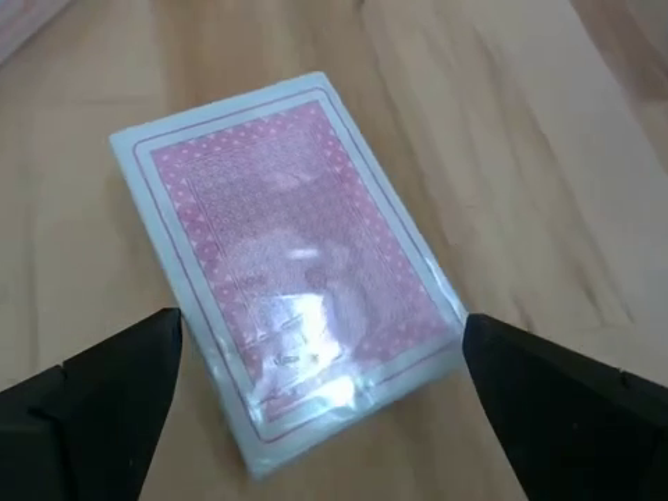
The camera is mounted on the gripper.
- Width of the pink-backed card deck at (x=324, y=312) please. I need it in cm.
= 6.4
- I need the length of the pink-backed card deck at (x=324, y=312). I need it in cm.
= 9.0
